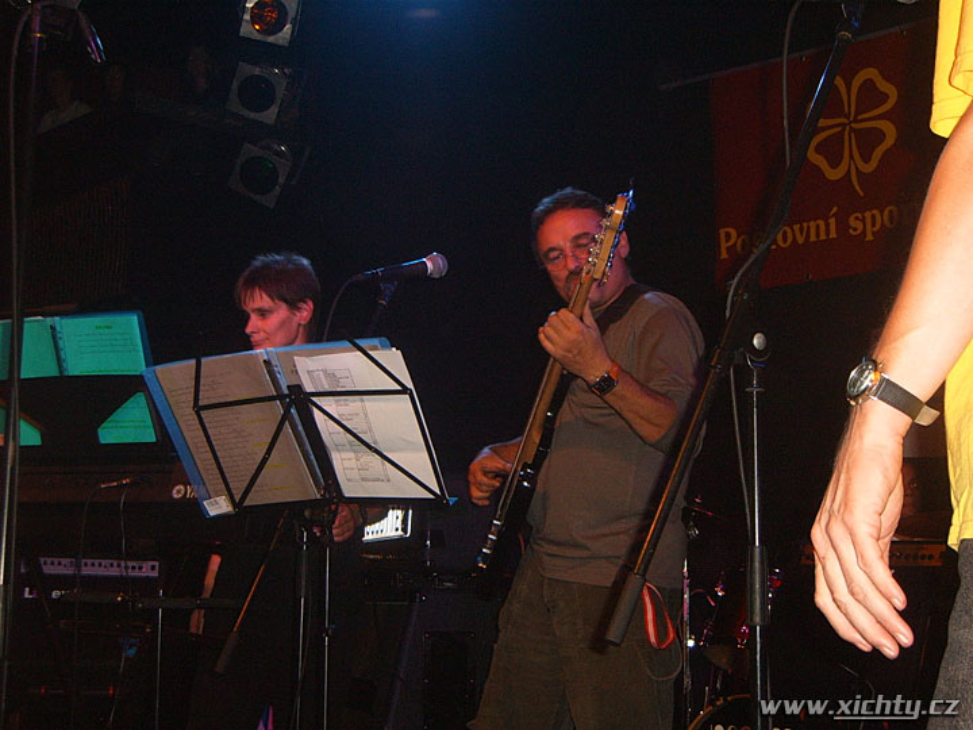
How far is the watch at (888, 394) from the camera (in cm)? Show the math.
Edges: (855, 367), (929, 425)
Actual span across the view ≈ 7.7 cm
Apparent span = sqrt((929 - 855)^2 + (425 - 367)^2) = 94 px
Focal length ≈ 1580 px
Distance from the camera = focal length * actual span / apparent span = 1580 * 7.7 / 94 = 129.4 cm
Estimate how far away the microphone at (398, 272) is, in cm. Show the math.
Edges: (356, 275), (448, 271)
Actual span across the view ≈ 18.0 cm
Apparent span = sqrt((448 - 356)^2 + (275 - 271)^2) = 92 px
Distance from the camera = focal length * actual span / apparent span = 1580 * 18.0 / 92 = 309.1 cm
